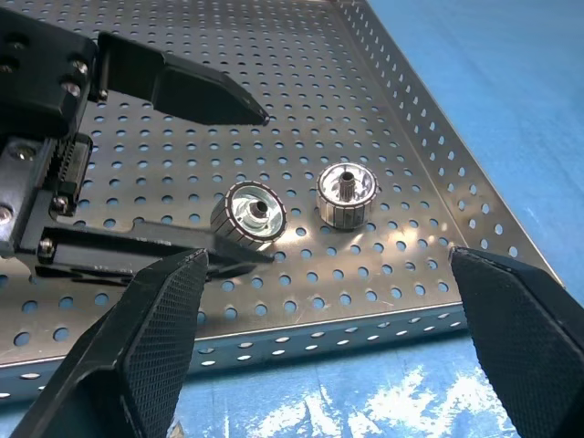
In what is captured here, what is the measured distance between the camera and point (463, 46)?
0.440 m

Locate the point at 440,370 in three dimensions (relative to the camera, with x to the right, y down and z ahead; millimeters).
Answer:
(82, 82, 191)

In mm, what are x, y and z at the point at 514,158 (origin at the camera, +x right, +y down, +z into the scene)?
(202, -52, 317)

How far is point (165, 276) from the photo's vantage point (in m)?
0.078

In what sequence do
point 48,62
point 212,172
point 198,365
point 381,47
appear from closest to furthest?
point 48,62
point 198,365
point 212,172
point 381,47

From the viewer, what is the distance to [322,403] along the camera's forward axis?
0.172m

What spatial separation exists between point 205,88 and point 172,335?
122 millimetres

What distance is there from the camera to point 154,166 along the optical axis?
23.7 cm

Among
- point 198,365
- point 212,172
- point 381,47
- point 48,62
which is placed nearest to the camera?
point 48,62

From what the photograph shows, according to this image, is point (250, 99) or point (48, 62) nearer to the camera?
point (48, 62)

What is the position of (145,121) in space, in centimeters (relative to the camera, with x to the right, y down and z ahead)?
(-10.2, -6.9, 26.3)

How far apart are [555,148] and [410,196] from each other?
0.191 meters

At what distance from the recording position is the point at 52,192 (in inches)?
4.49

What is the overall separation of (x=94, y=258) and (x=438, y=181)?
244 mm

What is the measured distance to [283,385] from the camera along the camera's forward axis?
0.573ft

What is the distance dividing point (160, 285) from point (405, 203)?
0.211m

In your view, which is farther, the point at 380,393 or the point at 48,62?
the point at 380,393

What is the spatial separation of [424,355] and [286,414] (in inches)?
3.21

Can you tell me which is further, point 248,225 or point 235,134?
point 235,134

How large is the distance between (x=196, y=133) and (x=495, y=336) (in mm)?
233

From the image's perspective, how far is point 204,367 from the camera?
0.569 feet

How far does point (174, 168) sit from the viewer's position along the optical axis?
0.240 m

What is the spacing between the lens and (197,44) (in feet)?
1.120
